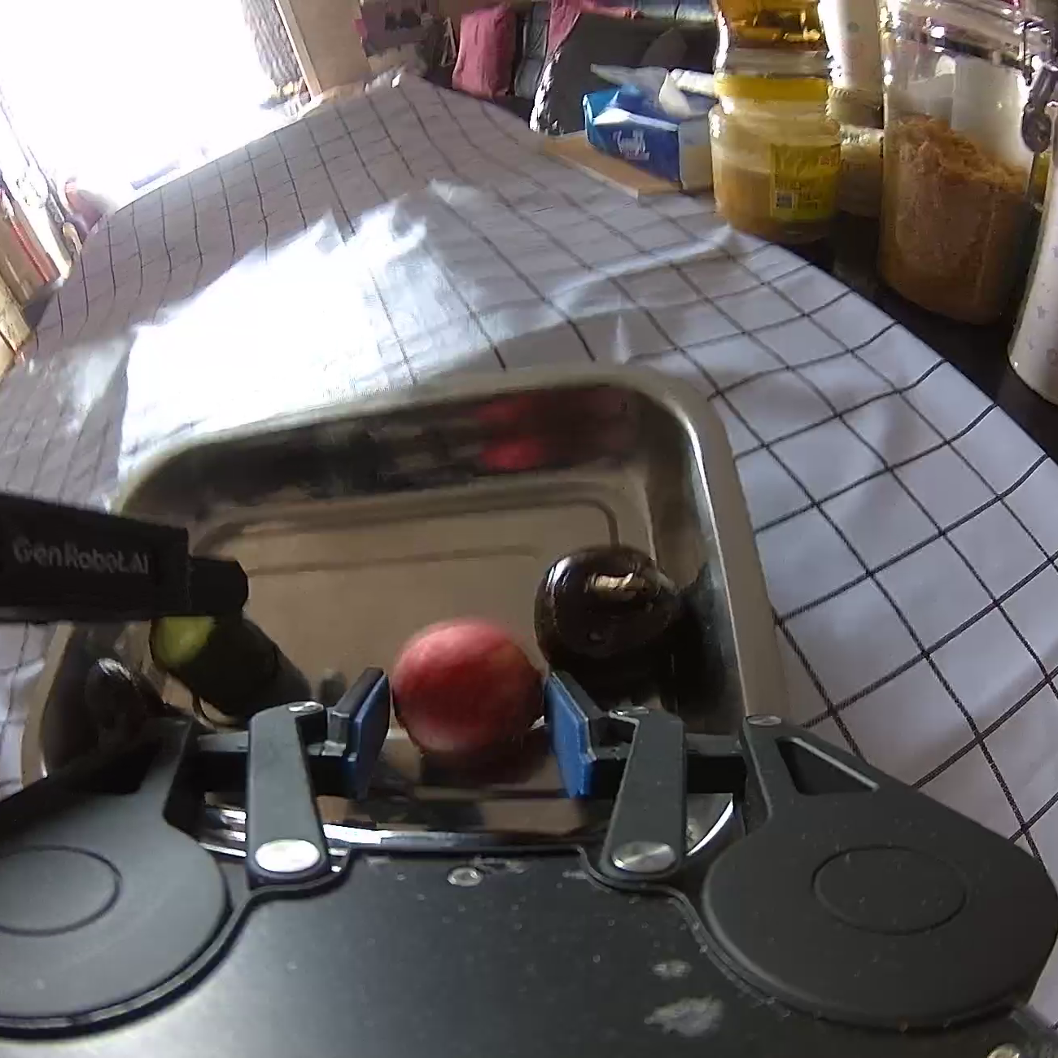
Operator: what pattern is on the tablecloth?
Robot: dark grid lines on white
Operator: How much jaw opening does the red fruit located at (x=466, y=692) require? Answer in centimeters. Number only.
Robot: 3.2
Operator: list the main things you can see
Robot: A gripper with blue pads, a metal tray holding a round red item and some dark items, a checked tablecloth, jars, a bottle of yellow liquid and a blue tissue pack.
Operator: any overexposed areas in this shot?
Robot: Yes, the window area at top left and the glare on the table are blown out.
